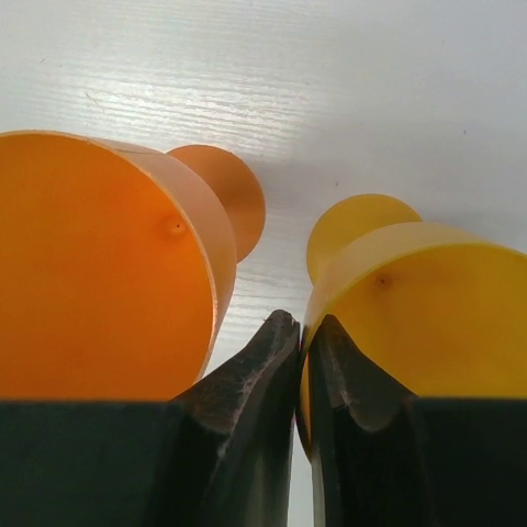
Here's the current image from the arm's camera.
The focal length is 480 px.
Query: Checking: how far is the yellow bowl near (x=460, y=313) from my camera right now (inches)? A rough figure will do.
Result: 7in.
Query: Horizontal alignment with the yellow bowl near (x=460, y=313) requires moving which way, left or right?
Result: Right.
